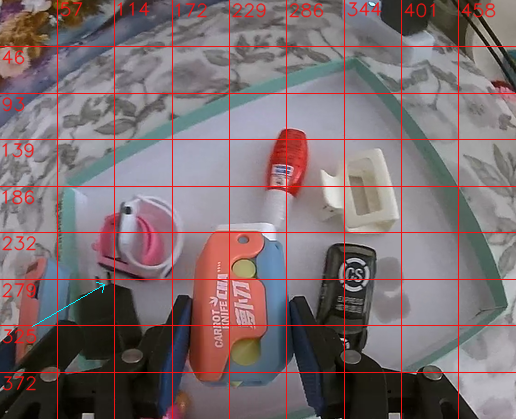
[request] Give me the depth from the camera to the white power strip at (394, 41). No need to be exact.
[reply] around 24 centimeters
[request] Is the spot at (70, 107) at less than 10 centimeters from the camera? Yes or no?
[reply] no
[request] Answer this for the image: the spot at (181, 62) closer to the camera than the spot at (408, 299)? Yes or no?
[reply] no
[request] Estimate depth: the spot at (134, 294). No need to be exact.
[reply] around 20 centimeters
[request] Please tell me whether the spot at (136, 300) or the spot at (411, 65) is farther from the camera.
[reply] the spot at (411, 65)
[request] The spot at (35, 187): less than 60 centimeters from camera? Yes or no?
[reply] yes
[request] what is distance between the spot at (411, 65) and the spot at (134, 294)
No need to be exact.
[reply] around 35 centimeters
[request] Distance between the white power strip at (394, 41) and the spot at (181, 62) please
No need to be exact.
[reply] around 25 centimeters
